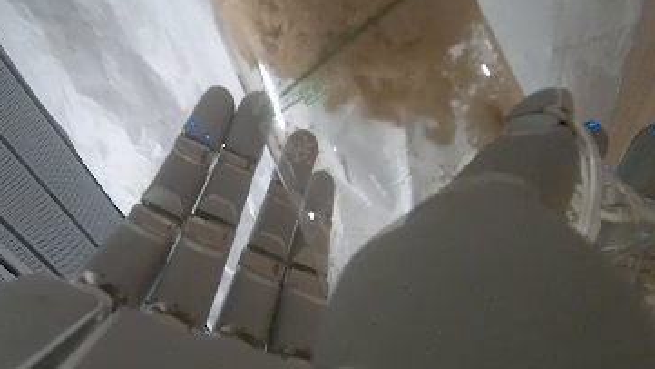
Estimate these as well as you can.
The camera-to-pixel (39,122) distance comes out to 126.2 centimeters.
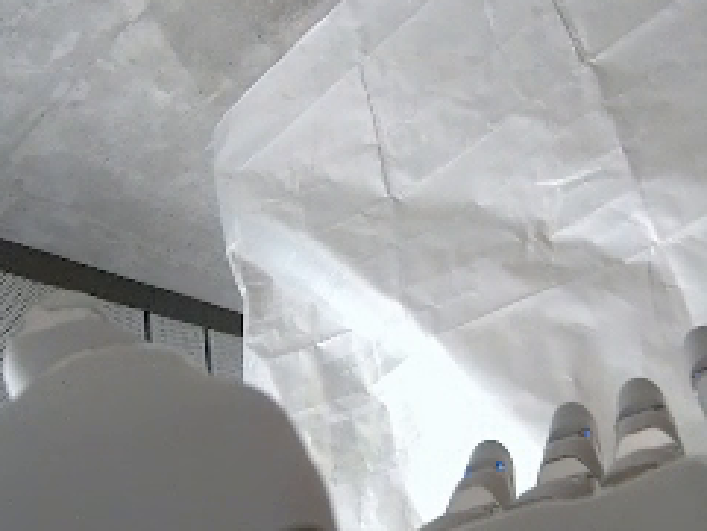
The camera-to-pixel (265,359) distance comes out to 97.9 centimeters.
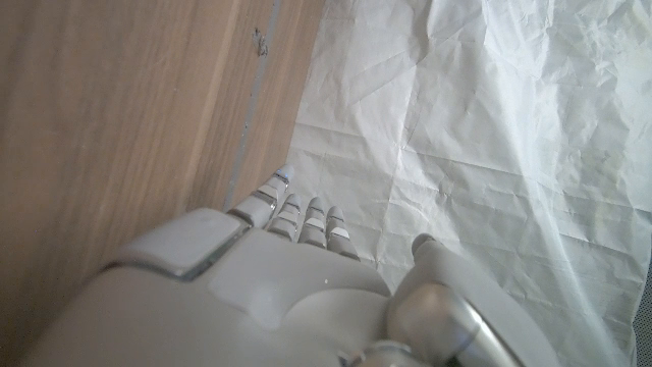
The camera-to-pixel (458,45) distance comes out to 50.4 centimeters.
